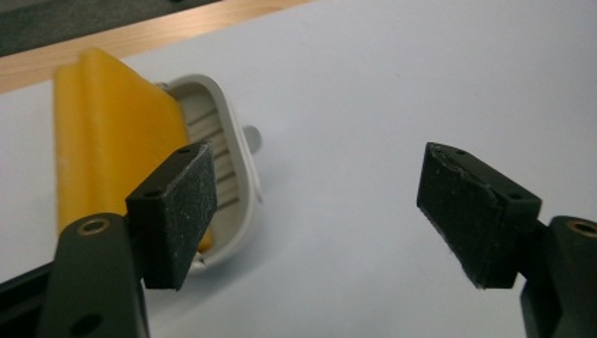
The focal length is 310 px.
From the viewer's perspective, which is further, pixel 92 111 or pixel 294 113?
pixel 294 113

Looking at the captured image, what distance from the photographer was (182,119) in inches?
8.36

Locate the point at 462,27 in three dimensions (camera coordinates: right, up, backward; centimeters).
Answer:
(19.0, 16.4, -35.2)

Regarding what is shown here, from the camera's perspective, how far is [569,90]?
323mm

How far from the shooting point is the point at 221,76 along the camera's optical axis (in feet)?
0.906

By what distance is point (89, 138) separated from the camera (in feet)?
0.461

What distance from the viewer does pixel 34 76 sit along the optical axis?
267mm

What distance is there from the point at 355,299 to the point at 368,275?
19mm

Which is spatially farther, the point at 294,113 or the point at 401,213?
the point at 294,113

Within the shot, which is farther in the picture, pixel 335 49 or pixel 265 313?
pixel 335 49

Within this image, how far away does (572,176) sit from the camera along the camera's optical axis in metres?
0.278

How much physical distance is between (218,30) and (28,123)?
0.177m

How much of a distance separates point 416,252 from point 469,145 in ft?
0.390

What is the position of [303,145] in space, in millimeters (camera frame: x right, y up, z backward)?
(4, 20, -256)

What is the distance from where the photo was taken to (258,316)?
0.198 m

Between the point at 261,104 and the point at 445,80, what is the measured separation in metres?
0.190

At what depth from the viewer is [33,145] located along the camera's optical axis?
0.224 meters

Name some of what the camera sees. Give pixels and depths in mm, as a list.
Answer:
- white slotted holder [221, 165]: 196 mm
